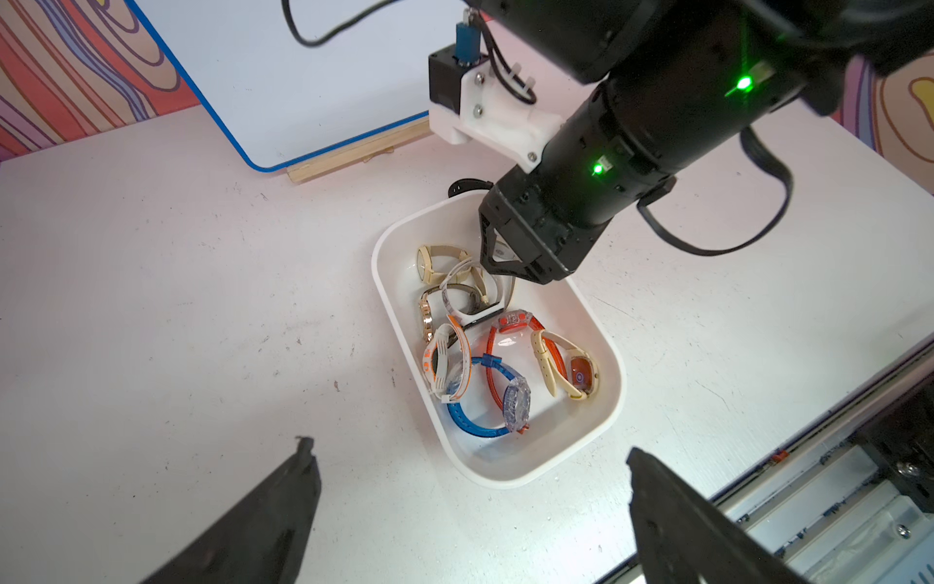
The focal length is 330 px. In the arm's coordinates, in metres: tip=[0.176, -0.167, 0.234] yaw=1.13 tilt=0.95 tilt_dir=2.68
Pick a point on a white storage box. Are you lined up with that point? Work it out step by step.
White storage box: at (505, 478)
Where the gripper would land, going straight down: (463, 471)
Error right in the image ≈ 0.032 m
Error up in the image ≈ -0.005 m
Image right, in the arm's axes = (cos(yaw), sin(yaw)) = (cos(1.13), sin(1.13)) = (0.427, 0.904)
Image up, in the arm's axes = (-sin(yaw), cos(yaw)) = (-0.904, 0.427)
Move = error right × image right + error up × image up = 0.032 × (0.427, 0.904) + (-0.005) × (-0.904, 0.427) = (0.018, 0.027) m
New position = tip + move = (0.176, -0.167) + (0.018, 0.027) = (0.194, -0.140) m
Distance to move = √(0.018² + 0.027²) = 0.032 m
Lined up (within 0.02 m)? 0.032 ≥ 0.02, so no
